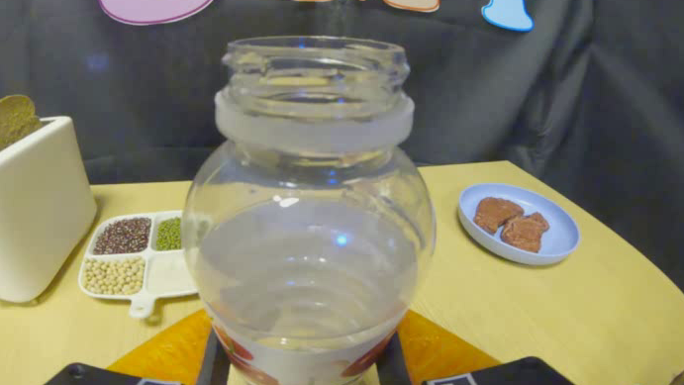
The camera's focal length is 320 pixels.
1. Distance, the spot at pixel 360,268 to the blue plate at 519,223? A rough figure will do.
43 cm
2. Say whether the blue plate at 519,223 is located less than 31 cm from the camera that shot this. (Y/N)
N
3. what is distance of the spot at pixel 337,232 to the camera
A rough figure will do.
7 cm
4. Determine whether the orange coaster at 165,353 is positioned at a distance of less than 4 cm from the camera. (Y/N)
N
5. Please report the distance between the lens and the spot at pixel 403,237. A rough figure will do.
8 cm
